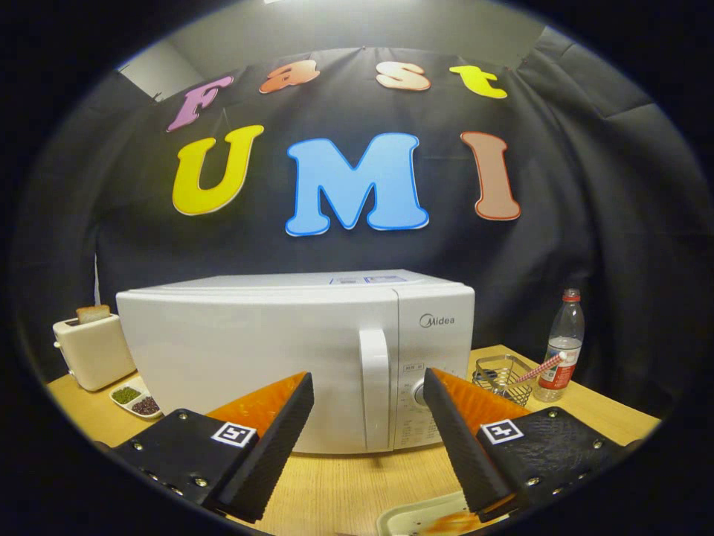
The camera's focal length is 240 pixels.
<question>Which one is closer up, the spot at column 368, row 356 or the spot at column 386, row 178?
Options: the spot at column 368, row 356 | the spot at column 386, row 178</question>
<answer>the spot at column 368, row 356</answer>
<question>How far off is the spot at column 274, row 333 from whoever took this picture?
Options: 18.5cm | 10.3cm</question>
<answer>18.5cm</answer>
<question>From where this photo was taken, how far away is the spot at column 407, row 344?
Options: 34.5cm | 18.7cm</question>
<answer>18.7cm</answer>
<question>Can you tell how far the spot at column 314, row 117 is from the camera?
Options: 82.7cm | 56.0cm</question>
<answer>56.0cm</answer>
